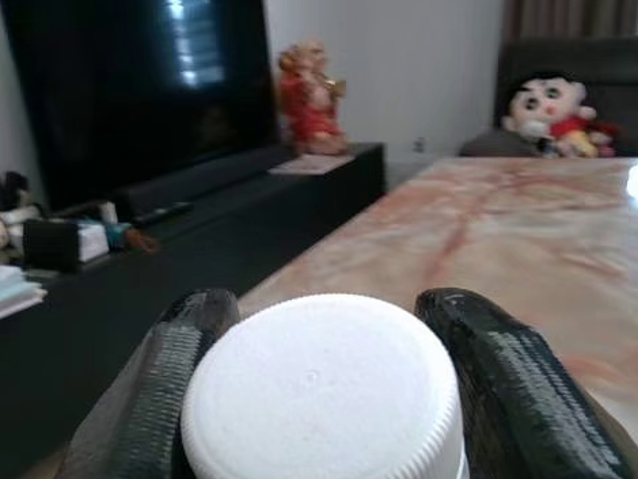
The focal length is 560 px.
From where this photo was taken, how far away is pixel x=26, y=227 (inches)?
41.3
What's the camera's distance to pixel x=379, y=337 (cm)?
6.9
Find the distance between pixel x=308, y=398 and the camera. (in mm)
62
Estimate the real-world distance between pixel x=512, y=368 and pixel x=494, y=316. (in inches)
0.6
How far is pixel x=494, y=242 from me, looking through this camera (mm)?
585
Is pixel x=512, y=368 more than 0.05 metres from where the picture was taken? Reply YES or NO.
YES
